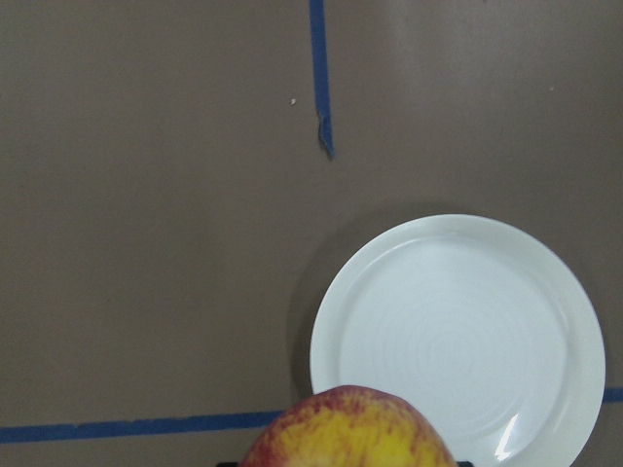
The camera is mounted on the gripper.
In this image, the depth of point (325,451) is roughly 5.6 inches.
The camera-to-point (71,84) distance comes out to 11.7 inches.
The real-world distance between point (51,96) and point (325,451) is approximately 11.1 inches.
